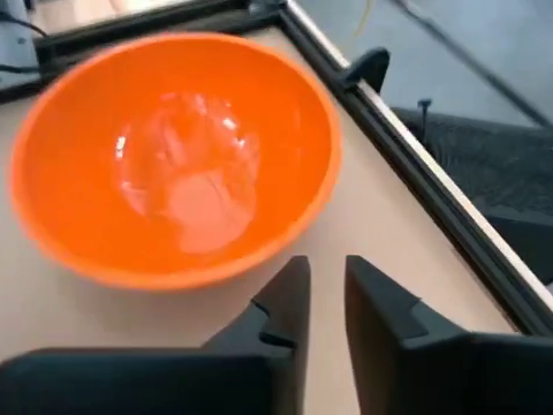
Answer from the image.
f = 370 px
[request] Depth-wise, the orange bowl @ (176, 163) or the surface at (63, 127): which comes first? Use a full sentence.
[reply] Between the surface at (63, 127) and the orange bowl @ (176, 163), the nearer to the camera turns out to be the surface at (63, 127).
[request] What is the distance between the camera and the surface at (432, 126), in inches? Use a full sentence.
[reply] The distance between the lens and the surface at (432, 126) is 29.2 in.
